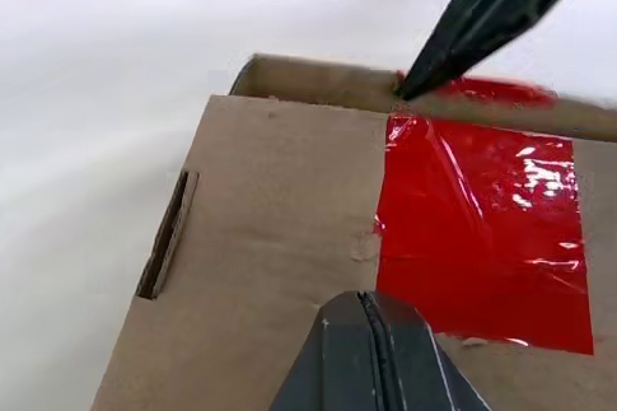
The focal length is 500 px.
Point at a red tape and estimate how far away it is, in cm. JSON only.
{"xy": [481, 250], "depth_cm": 11.0}
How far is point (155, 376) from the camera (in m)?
0.09
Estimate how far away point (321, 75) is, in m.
0.14
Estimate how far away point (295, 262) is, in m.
0.11
